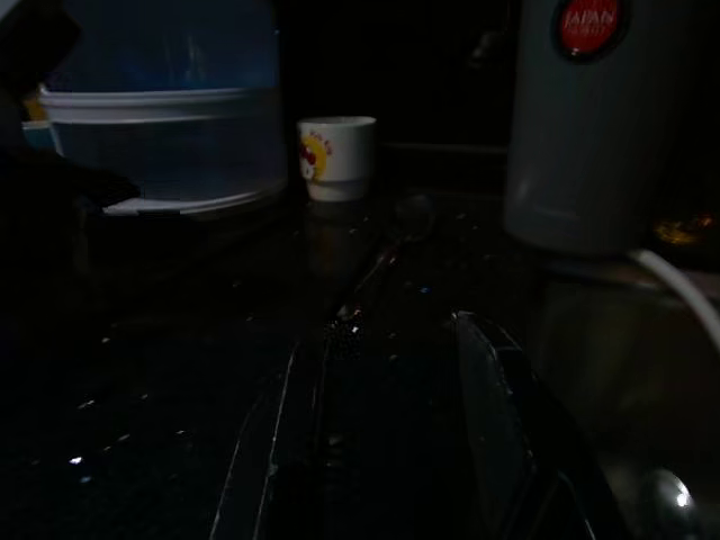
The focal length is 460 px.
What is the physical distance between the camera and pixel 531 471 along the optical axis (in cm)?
6.4

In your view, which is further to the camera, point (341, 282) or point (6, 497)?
point (341, 282)

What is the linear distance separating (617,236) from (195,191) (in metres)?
0.375

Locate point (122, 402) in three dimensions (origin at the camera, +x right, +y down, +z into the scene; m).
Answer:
(-0.105, 0.063, 0.199)

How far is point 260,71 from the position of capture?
501 mm

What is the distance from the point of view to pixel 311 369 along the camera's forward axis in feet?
0.270

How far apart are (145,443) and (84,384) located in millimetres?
57

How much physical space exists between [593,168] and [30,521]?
1.170 feet

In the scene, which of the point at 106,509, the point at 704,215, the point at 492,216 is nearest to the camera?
the point at 106,509

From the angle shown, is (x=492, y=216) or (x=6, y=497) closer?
(x=6, y=497)

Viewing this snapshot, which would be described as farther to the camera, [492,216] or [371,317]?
[492,216]

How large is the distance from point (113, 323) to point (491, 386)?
0.797 ft

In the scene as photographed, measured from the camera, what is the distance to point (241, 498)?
6.1cm

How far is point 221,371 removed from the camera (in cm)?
21.9

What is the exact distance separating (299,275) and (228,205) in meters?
0.164

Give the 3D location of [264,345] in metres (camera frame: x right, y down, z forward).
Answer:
(-0.050, 0.045, 0.238)

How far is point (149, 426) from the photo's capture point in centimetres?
18.6

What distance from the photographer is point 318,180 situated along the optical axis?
1.565ft

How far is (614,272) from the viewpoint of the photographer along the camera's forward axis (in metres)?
0.357

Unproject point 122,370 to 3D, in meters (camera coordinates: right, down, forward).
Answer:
(-0.116, 0.054, 0.219)

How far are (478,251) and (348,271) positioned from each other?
10.9 centimetres

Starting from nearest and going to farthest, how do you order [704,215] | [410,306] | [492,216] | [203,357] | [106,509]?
[106,509] < [203,357] < [410,306] < [704,215] < [492,216]

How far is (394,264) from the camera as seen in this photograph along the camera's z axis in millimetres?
335
